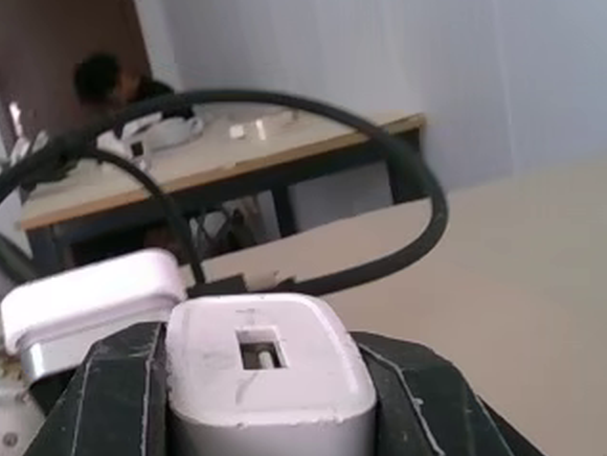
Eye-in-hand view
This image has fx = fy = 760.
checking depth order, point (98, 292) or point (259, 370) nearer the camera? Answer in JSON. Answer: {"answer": "point (259, 370)"}
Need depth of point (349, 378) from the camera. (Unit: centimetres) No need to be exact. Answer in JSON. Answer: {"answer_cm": 8}
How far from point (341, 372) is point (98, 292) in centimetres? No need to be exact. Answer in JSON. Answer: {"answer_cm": 11}
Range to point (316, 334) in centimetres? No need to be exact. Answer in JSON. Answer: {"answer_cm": 9}
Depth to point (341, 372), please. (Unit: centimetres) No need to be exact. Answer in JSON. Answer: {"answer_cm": 8}
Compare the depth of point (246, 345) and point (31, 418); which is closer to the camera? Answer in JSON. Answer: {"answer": "point (246, 345)"}
